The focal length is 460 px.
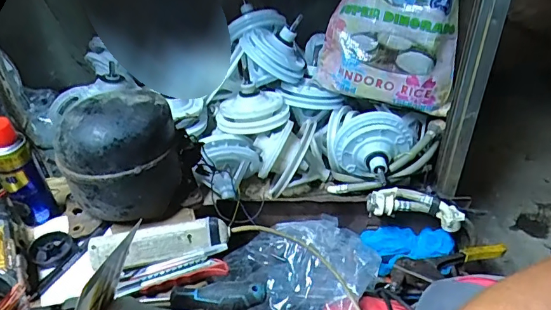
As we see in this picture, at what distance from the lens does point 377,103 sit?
91.5 cm

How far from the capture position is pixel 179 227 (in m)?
0.607

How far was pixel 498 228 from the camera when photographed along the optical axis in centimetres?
112.5

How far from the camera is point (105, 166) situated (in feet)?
1.875

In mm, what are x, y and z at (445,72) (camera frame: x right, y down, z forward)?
(307, -149, 826)

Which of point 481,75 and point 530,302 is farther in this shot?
point 481,75

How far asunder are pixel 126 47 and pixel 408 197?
2.605 feet

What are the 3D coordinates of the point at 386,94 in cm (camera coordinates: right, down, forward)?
(21.0, -11.4, 87.0)

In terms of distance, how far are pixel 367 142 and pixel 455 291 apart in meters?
0.453

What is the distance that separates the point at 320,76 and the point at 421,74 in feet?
0.668

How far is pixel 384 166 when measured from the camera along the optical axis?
844 millimetres

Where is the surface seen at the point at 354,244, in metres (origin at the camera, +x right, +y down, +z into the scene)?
(0.134, 0.151, 0.776)

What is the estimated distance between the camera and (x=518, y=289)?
33.9 centimetres

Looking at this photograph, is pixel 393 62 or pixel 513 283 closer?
pixel 513 283

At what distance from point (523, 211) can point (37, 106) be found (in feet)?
3.993

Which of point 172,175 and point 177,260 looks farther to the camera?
point 172,175

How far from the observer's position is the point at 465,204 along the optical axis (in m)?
0.838

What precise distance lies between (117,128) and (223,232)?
192mm

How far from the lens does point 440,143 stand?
878 mm

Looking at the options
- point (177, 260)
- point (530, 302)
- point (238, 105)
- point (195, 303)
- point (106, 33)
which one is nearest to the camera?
point (530, 302)

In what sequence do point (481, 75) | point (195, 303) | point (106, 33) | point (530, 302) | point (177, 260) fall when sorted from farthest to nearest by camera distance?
1. point (106, 33)
2. point (481, 75)
3. point (177, 260)
4. point (195, 303)
5. point (530, 302)

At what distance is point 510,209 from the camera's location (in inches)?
45.78

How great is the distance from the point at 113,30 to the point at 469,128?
2.815ft
